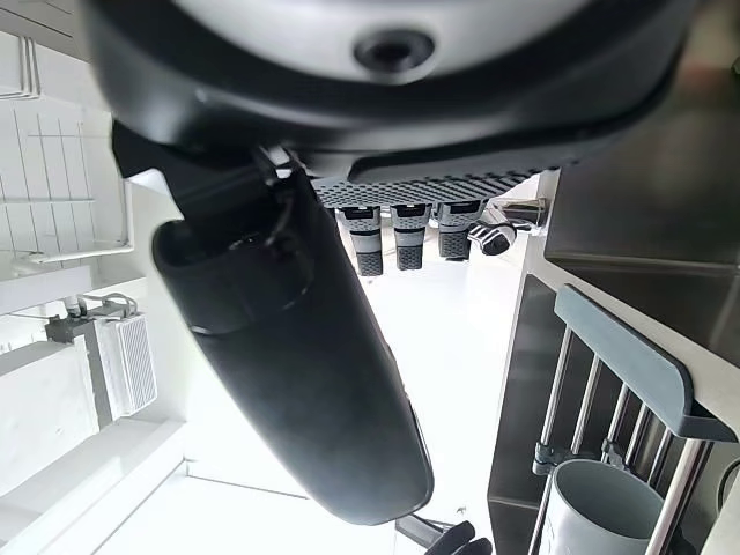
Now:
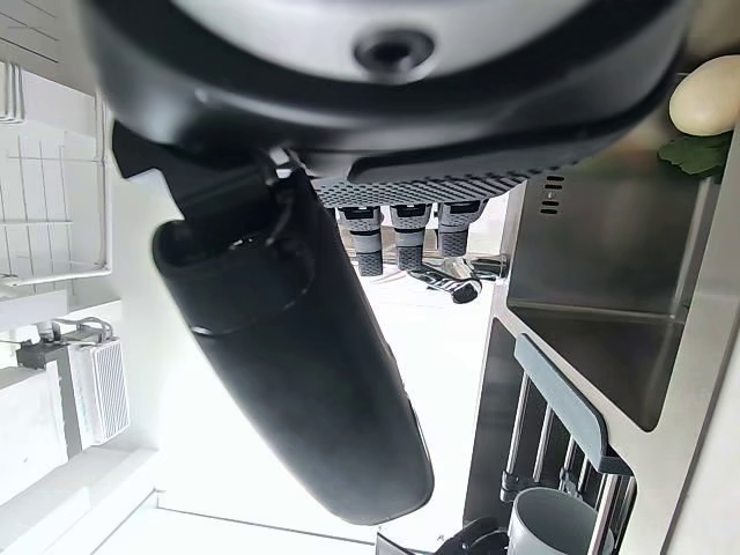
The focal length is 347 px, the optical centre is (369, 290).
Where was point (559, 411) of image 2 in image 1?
[617, 366]
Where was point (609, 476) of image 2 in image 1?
[689, 442]
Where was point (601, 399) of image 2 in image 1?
[684, 344]
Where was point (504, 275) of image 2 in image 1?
[542, 223]
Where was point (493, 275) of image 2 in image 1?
[527, 224]
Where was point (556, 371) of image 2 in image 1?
[614, 319]
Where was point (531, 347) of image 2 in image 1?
[578, 297]
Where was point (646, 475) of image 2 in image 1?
out of view
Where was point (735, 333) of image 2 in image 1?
out of view
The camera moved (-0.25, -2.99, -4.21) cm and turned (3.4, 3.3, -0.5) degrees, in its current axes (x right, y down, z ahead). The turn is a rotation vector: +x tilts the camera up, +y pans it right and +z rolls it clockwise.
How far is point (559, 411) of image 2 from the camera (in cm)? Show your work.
Same point in image 1: (617, 366)
Lens distortion: small
With the camera's turn undone = (617, 366) rotated by (-3.4, -3.3, 0.5) degrees = (591, 387)
Shift in x = 591 - 559 = 32 px
Pixels from centre = 591 - 369 = 222 px
Depth = (focal length · move right - pixels from centre · move ahead) / shift = (347 · (-0.25) - 222 · (-4.21)) / 32 = (-86.75 - (-934.62)) / 32 = 847.87 / 32 = 26.5 cm
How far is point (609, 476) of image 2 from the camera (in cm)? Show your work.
Same point in image 1: (689, 442)
Lens distortion: small
With the camera's turn undone = (689, 442) rotated by (-3.4, -3.3, 0.5) degrees = (661, 462)
Shift in x = 661 - 609 = 52 px
Pixels from centre = 661 - 369 = 292 px
Depth = (focal length · move right - pixels from centre · move ahead) / shift = (347 · (-0.25) - 292 · (-4.21)) / 52 = (-86.75 - (-1229.32)) / 52 = 1142.57 / 52 = 22.0 cm
